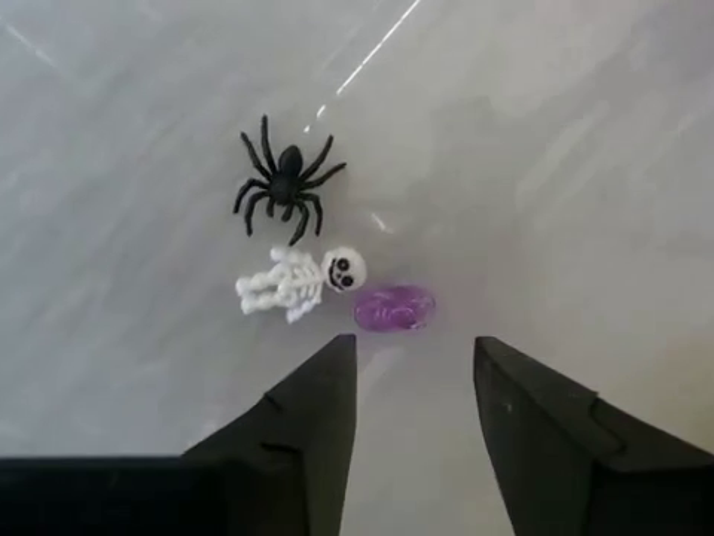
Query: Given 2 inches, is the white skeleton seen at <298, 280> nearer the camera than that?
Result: no
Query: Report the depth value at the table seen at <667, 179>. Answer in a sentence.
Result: That's 6.0 inches.
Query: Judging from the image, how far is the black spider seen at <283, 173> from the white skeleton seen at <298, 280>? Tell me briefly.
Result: ~1.1 inches
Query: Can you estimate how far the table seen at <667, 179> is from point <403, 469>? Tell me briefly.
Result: Just about 5.0 inches.
